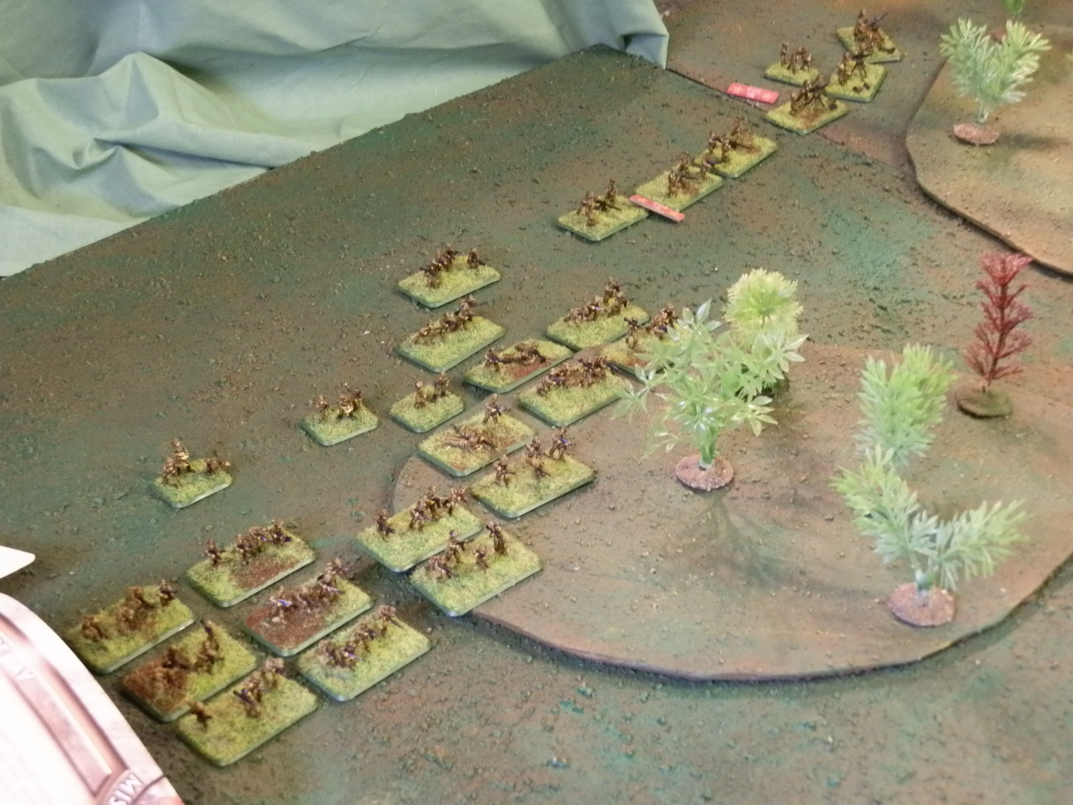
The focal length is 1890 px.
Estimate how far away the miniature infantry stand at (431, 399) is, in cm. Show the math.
Endpoints: (390, 415), (449, 381)
True size ≈ 3.3 cm
Size in pixels = √((449 − 390)² + (415 − 381)²) = 68 px
Depth = focal length × true size ÷ size in pixels = 1890 × 3.3 ÷ 68 = 91.7 cm
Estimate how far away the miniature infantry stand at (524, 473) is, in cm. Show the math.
Endpoints: (472, 493), (570, 444)
True size ≈ 4.9 cm
Size in pixels = √((570 − 472)² + (493 − 444)²) = 110 px
Depth = focal length × true size ÷ size in pixels = 1890 × 4.9 ÷ 110 = 84.2 cm
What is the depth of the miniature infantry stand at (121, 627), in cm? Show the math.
Endpoints: (77, 654), (176, 595)
True size ≈ 4.8 cm
Size in pixels = √((176 − 77)² + (654 − 595)²) = 115 px
Depth = focal length × true size ÷ size in pixels = 1890 × 4.8 ÷ 115 = 78.9 cm
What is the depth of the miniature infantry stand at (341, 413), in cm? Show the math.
Endpoints: (303, 428), (364, 402)
True size ≈ 3.1 cm
Size in pixels = √((364 − 303)² + (428 − 402)²) = 66 px
Depth = focal length × true size ÷ size in pixels = 1890 × 3.1 ÷ 66 = 88.8 cm
